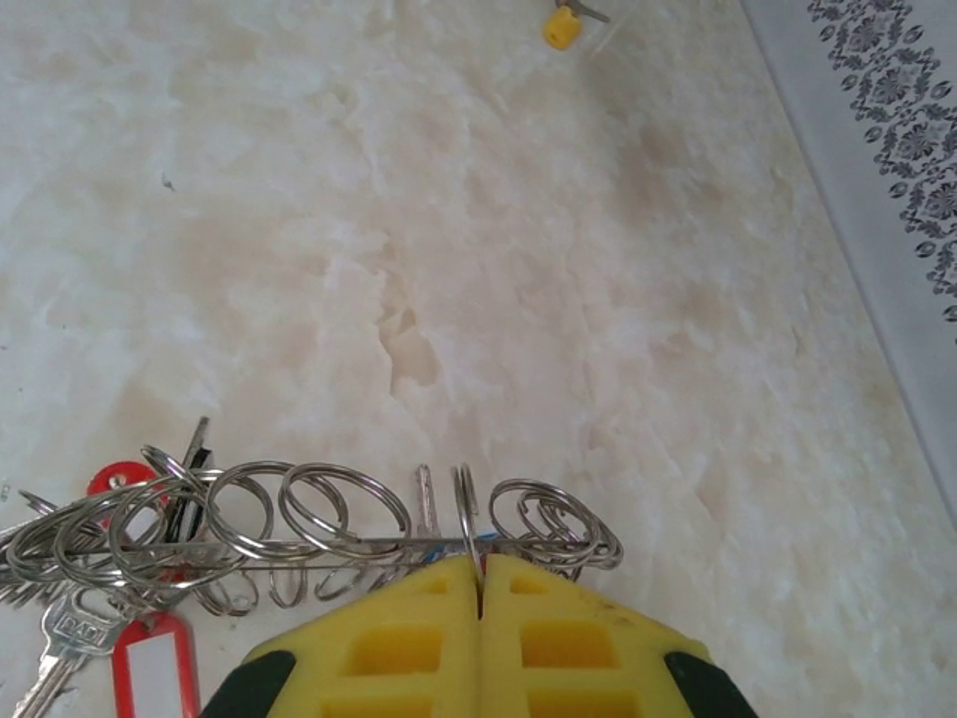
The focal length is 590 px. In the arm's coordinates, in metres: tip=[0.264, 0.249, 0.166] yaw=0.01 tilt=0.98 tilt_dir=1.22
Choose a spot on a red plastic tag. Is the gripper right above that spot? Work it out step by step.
Red plastic tag: pixel (150, 669)
Spot straight below the gripper: (288, 618)
Error right in the image ≈ -0.043 m
Error up in the image ≈ -0.016 m
Image right, in the arm's axes = (cos(yaw), sin(yaw)) = (cos(0.01), sin(0.01)) = (1.000, 0.010)
Image up, in the arm's axes = (-sin(yaw), cos(yaw)) = (-0.010, 1.000)
Move = error right * image right + error up * image up = -0.043 * (1.000, 0.010) + (-0.016) * (-0.010, 1.000) = (-0.043, -0.016) m
New position = tip + move = (0.264, 0.249) + (-0.043, -0.016) = (0.221, 0.233) m
Length of the move = sqrt((-0.043)^2 + (-0.016)^2) = 0.046 m
Lined up (within 0.02 m)? 0.046 >= 0.02, so no
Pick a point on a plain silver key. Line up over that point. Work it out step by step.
Plain silver key: pixel (57, 640)
Spot straight below the gripper: (288, 618)
Error right in the image ≈ -0.070 m
Error up in the image ≈ -0.007 m
Image right, in the arm's axes = (cos(yaw), sin(yaw)) = (cos(0.01), sin(0.01)) = (1.000, 0.010)
Image up, in the arm's axes = (-sin(yaw), cos(yaw)) = (-0.010, 1.000)
Move = error right * image right + error up * image up = -0.070 * (1.000, 0.010) + (-0.007) * (-0.010, 1.000) = (-0.070, -0.008) m
New position = tip + move = (0.264, 0.249) + (-0.070, -0.008) = (0.194, 0.241) m
Length of the move = sqrt((-0.070)^2 + (-0.008)^2) = 0.070 m
Already lined up (within 0.02 m)? 0.070 >= 0.02, so no
